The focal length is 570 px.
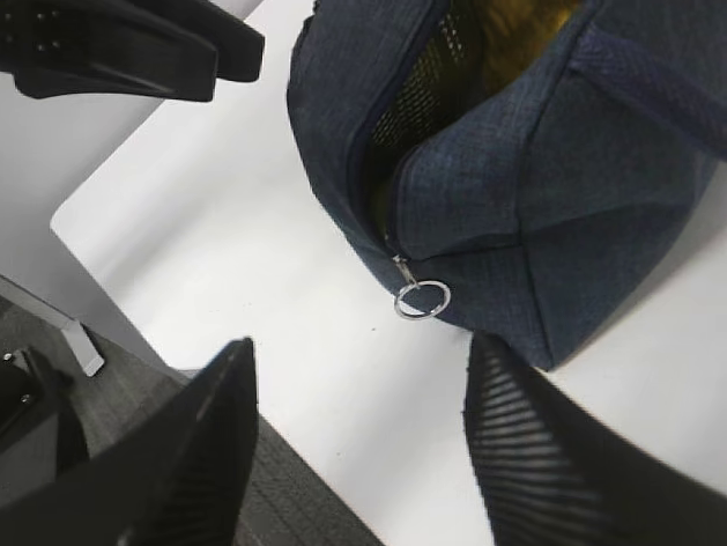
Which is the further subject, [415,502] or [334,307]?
[334,307]

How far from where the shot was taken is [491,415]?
104mm

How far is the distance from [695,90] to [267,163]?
1.467 ft

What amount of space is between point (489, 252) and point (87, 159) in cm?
71.5

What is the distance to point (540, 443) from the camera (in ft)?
0.279

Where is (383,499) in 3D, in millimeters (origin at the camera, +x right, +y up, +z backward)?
(11, -122, -312)

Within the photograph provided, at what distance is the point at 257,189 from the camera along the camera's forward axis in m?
0.558

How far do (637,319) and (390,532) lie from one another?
170mm

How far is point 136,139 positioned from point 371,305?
547mm

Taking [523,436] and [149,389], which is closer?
[523,436]

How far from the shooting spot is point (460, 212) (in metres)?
0.216

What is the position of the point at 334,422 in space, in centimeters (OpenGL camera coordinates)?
(-1.8, -9.3, -35.6)

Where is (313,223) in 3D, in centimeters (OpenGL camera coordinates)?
(-4.2, 4.2, -48.1)

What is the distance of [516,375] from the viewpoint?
0.098m

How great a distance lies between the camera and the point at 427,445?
318mm

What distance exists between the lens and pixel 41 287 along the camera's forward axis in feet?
2.747

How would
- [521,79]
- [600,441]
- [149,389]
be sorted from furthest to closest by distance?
1. [149,389]
2. [521,79]
3. [600,441]

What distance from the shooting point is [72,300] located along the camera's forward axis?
34.37 inches

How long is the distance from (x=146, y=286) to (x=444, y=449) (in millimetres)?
359

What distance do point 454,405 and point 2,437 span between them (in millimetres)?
381

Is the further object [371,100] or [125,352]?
[125,352]

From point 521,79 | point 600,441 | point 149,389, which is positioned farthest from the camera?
point 149,389

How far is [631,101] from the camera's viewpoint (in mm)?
186
